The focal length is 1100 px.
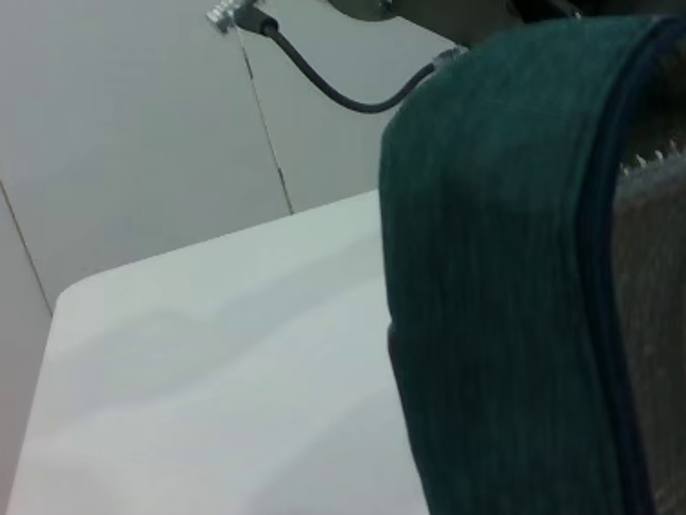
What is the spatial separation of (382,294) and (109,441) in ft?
0.54

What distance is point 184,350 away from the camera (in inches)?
23.29

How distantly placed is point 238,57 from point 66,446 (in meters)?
1.03

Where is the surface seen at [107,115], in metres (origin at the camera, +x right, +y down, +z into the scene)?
(-0.320, -0.194, 1.492)

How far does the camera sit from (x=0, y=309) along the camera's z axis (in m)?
1.57

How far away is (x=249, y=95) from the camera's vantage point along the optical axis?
4.933 feet

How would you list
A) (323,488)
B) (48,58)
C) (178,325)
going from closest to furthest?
(323,488) < (178,325) < (48,58)

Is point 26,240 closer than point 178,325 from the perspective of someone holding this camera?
No

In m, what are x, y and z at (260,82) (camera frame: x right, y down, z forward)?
(-0.114, -0.241, 1.499)

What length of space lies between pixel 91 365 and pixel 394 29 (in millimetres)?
976

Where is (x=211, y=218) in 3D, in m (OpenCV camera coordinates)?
(-0.188, -0.056, 1.565)

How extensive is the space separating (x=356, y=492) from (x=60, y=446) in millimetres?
167

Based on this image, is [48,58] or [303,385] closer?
[303,385]

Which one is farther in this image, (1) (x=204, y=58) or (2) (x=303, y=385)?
(1) (x=204, y=58)

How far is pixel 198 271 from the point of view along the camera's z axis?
27.42 inches

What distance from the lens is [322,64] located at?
58.80 inches

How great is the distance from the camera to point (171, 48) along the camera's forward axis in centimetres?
146.9

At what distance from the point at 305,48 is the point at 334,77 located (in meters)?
0.06

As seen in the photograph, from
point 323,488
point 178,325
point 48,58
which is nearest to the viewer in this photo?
point 323,488

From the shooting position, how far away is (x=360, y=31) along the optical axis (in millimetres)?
1479

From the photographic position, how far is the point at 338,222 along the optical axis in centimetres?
71.8

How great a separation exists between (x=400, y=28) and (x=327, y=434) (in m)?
1.08

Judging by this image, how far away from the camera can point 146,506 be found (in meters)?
0.46
